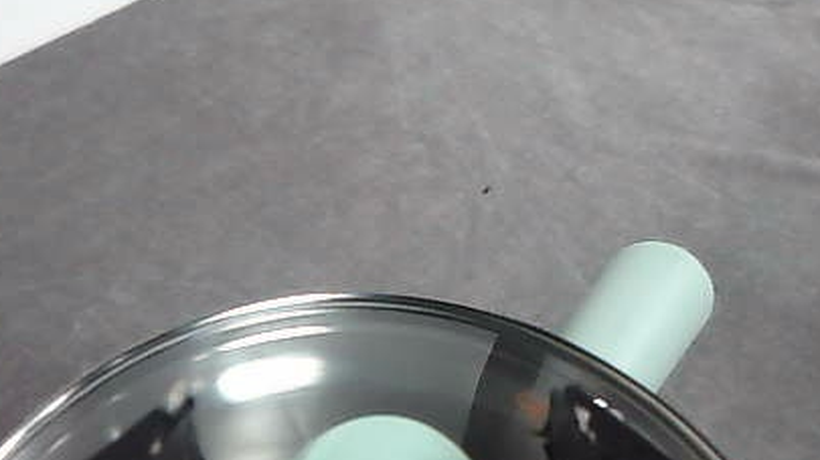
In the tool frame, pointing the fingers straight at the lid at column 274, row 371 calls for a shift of 24mm left and 40mm down.
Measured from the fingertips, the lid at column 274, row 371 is 91mm away.
